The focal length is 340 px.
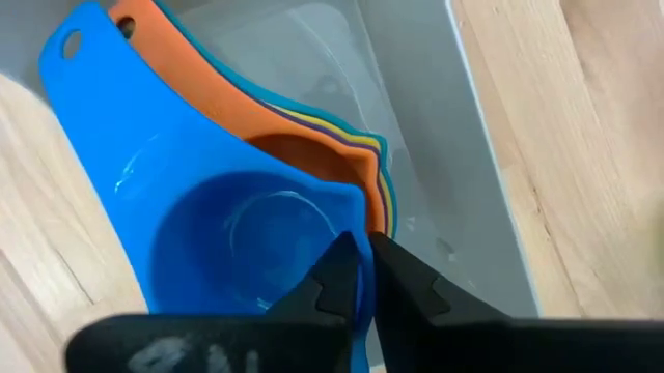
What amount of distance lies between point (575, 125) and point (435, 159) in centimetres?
8.1

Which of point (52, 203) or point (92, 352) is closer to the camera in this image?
point (92, 352)

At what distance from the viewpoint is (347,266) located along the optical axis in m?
0.08

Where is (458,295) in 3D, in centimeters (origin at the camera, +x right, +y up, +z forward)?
(2.4, -2.1, 6.4)

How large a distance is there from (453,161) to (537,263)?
0.08 metres

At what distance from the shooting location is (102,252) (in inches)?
7.35

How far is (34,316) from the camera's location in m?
0.19

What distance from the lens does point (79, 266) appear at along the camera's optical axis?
0.19 m

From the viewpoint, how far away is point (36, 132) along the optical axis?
176 mm

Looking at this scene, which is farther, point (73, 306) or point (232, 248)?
point (73, 306)

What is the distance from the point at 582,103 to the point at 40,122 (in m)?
0.29

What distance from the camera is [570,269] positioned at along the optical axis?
19.8 centimetres

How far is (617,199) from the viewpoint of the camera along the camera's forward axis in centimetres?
19.2

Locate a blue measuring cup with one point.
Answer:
(209, 208)

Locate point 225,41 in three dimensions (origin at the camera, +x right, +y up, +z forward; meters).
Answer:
(-0.054, 0.074, 0.170)

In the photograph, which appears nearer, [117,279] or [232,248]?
[232,248]

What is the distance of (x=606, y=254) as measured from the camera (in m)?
0.20
